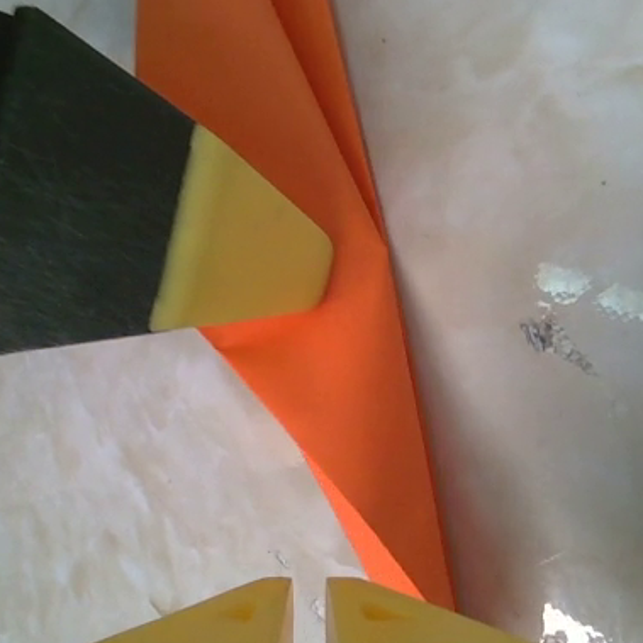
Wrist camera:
As seen by the hand camera, should the hand move up or down to line up on the orange sheet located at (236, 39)?
Camera frame says up.
Tool tip moves 7 cm along its heading. Still short of the orange sheet afterwards? Reply YES or NO.
YES
left or right of the gripper, the orange sheet?
For the orange sheet, it's left.
